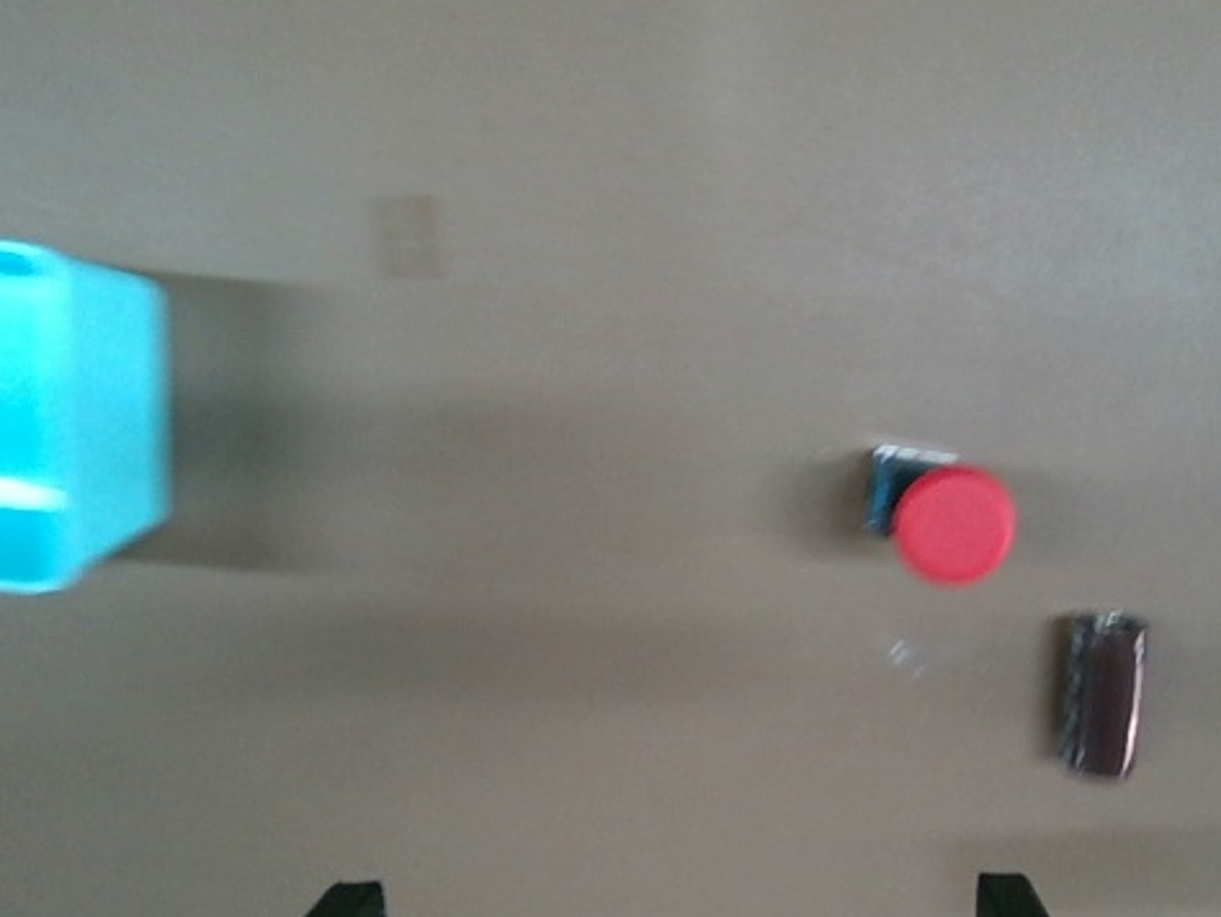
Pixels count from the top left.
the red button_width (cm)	4
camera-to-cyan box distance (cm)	31
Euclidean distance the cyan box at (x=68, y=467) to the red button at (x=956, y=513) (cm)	28
